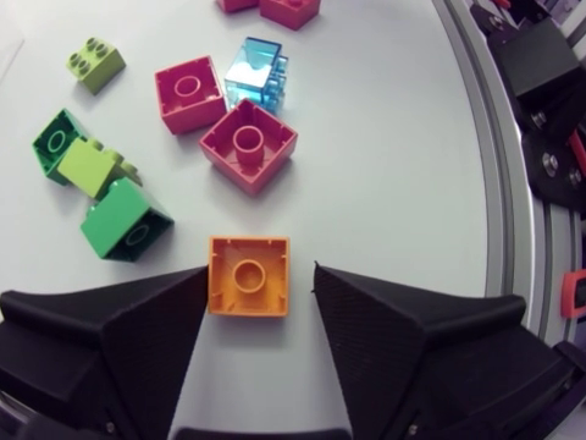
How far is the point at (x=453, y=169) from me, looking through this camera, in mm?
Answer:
149 millimetres.
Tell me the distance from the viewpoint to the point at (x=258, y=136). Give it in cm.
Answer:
It's roughly 11.8 centimetres from the lens.
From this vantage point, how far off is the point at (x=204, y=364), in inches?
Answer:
About 4.6 inches from the camera.
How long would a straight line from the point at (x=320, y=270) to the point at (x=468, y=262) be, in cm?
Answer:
My estimate is 9.6 centimetres.
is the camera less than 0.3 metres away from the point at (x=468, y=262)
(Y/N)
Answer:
Y.
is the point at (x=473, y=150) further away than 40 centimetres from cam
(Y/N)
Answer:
N.
